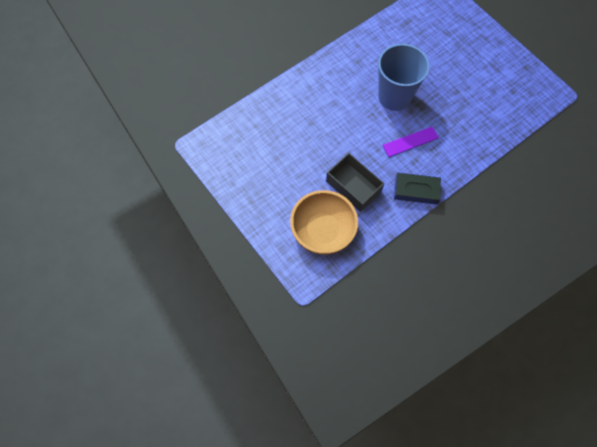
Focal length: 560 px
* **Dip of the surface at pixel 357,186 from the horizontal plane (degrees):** 0 degrees
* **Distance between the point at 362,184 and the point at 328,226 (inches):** 3.7 in
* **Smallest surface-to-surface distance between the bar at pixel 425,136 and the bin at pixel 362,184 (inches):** 2.2 in
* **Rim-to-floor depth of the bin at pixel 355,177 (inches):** 1.2 in
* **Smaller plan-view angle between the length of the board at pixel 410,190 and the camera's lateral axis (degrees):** 7 degrees
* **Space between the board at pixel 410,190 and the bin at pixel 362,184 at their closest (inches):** 0.8 in
